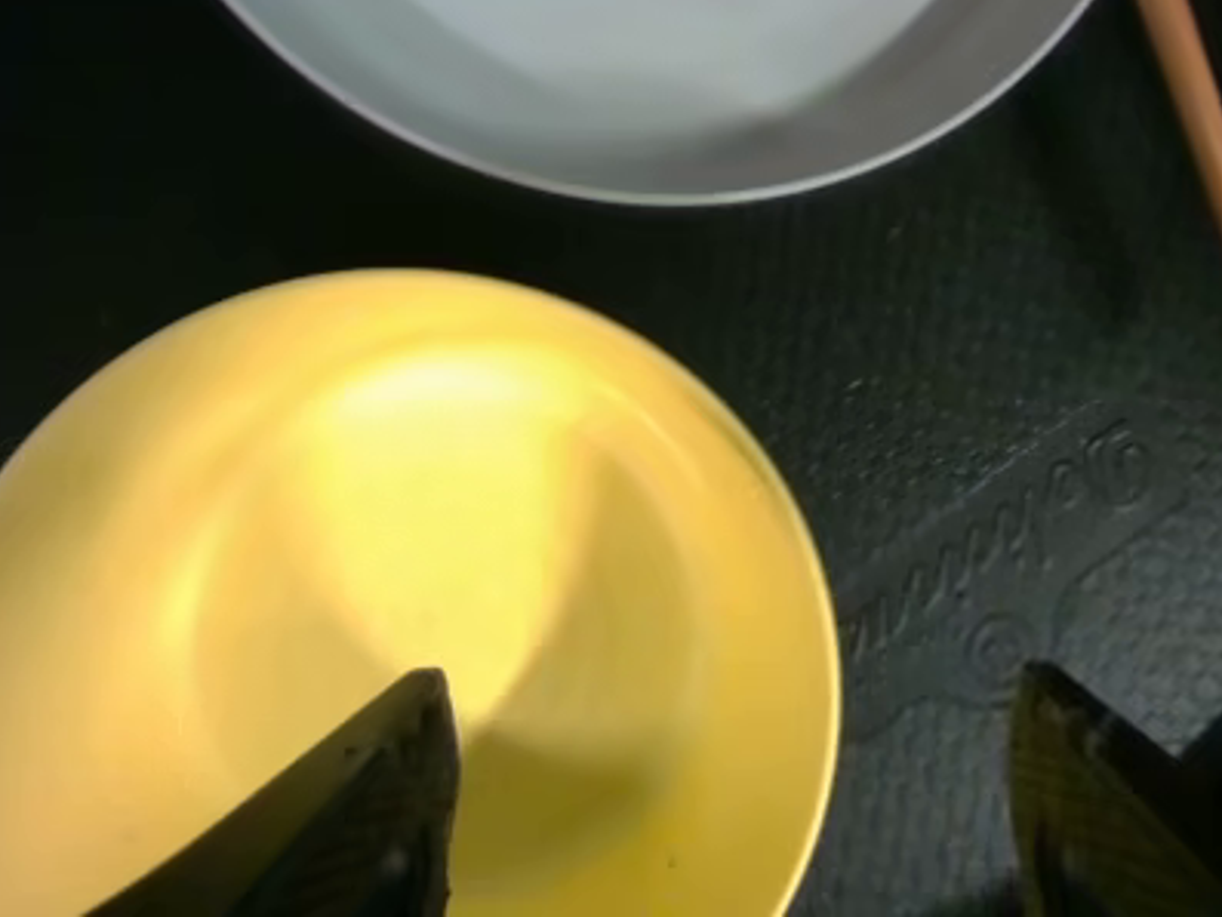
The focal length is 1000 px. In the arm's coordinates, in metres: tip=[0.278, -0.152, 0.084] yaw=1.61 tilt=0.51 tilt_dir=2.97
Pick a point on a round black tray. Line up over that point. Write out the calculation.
Round black tray: pixel (56, 167)
Going straight down, the gripper lands at: (683, 576)
Error right in the image ≈ -0.110 m
Error up in the image ≈ 0.071 m
Image right, in the arm's axes = (cos(yaw), sin(yaw)) = (cos(1.61), sin(1.61)) = (-0.039, 0.999)
Image up, in the arm's axes = (-sin(yaw), cos(yaw)) = (-0.999, -0.039)
Move = error right * image right + error up * image up = -0.110 * (-0.039, 0.999) + 0.071 * (-0.999, -0.039) = (-0.067, -0.113) m
New position = tip + move = (0.278, -0.152) + (-0.067, -0.113) = (0.211, -0.265) m
Distance to move = sqrt((-0.067)^2 + (-0.113)^2) = 0.131 m
Lined up before the move (within 0.02 m)? 0.131 >= 0.02, so no
